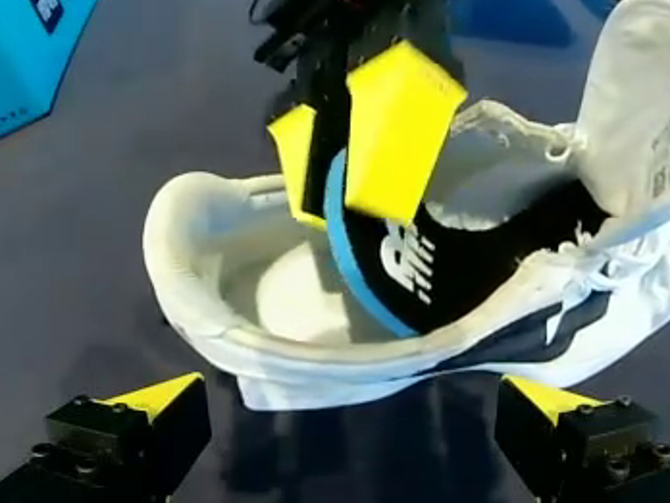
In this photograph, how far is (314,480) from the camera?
0.178m

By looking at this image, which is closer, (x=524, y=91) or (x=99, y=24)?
(x=524, y=91)

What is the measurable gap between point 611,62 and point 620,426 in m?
0.108

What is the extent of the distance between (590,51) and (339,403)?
36.9 cm

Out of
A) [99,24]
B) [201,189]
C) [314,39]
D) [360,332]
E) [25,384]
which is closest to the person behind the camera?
[201,189]

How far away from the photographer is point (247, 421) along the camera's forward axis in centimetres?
19.2

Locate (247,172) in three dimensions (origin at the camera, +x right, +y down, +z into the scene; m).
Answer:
(-0.057, -0.050, 0.256)

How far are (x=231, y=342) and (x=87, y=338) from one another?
0.159 meters

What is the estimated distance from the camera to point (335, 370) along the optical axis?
0.397ft

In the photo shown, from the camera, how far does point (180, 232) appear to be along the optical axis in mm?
108

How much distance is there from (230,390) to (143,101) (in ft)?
0.793

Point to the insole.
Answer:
(407, 272)

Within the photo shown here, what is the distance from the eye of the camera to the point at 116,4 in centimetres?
38.5

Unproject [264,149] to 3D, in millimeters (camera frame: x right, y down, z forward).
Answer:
(-47, -67, 263)

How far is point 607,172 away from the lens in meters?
0.115

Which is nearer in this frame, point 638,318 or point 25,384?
point 638,318

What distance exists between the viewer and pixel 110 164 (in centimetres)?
26.9

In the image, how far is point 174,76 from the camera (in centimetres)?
30.5
